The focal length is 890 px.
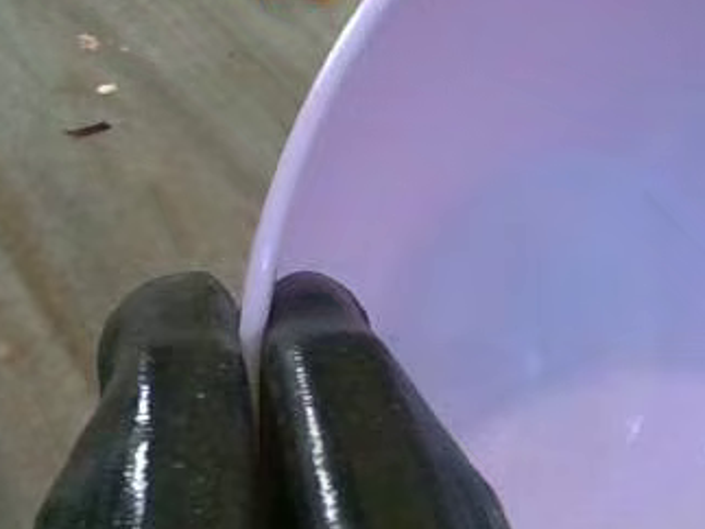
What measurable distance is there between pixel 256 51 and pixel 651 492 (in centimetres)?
14.3

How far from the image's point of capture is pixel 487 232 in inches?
4.86

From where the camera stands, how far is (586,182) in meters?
0.13

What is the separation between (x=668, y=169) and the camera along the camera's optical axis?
0.439 ft

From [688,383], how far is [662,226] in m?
0.03

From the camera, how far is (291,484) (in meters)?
0.06

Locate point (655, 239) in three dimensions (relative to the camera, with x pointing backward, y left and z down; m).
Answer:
(-0.137, -0.044, -0.004)

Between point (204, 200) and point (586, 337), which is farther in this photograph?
point (204, 200)

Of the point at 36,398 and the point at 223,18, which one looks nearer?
the point at 36,398

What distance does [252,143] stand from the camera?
0.20 meters

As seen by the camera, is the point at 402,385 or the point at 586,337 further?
the point at 586,337

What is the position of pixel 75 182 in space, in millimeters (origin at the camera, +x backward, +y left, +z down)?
(-177, 57, -17)

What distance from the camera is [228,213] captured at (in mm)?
178

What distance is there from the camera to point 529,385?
0.13 meters

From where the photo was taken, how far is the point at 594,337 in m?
0.14

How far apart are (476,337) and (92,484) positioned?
0.243 feet

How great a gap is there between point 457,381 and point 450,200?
25 mm

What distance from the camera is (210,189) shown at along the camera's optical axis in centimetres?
18.5

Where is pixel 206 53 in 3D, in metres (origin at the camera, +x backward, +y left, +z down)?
(-0.221, 0.037, -0.053)

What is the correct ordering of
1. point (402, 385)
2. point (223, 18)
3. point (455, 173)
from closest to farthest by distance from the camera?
1. point (402, 385)
2. point (455, 173)
3. point (223, 18)

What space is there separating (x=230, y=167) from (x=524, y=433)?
3.56 inches

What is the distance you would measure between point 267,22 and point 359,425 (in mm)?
192

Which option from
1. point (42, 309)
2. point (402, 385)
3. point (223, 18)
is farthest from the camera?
point (223, 18)
